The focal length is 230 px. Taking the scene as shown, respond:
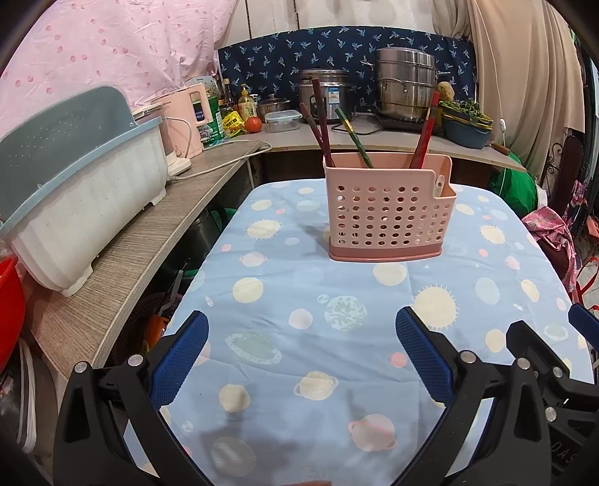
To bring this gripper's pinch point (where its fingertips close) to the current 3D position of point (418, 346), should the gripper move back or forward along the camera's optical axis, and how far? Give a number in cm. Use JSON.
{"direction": "back", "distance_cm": 4.9}

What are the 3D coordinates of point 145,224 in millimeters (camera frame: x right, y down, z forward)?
(-296, -34, 369)

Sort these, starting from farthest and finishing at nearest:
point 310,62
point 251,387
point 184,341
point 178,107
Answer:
point 310,62 > point 178,107 > point 251,387 > point 184,341

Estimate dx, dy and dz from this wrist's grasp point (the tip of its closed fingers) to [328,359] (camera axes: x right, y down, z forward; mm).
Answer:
(31, 94, 97)

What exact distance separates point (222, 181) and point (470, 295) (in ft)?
1.70

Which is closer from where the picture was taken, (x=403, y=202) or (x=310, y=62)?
(x=403, y=202)

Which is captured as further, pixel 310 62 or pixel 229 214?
pixel 310 62

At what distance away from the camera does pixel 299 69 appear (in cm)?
98.0

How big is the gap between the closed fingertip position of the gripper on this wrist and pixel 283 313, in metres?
0.16

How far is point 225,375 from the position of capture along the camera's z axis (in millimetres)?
219

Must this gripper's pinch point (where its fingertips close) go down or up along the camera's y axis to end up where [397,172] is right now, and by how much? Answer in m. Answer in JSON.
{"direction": "up", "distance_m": 0.115}

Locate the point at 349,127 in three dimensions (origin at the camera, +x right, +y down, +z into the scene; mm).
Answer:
(66, -154, 276)

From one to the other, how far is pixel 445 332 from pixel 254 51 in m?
1.41

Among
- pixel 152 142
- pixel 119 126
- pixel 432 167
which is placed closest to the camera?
pixel 432 167

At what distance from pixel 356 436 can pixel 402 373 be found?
0.08m

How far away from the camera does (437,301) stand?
0.26 m

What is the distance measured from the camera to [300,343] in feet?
0.81

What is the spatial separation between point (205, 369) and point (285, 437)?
122mm

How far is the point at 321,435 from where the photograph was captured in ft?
0.53

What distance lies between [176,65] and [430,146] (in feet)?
3.63

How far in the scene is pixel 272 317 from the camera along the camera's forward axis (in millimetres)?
278

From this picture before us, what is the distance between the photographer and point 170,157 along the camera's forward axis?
0.55m

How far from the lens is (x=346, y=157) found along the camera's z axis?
11.77 inches

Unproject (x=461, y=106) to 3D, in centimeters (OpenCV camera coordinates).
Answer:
(61.6, -52.2, 60.3)

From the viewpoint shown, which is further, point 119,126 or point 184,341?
point 119,126

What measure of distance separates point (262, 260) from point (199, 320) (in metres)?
0.26

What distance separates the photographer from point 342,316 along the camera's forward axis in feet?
0.88
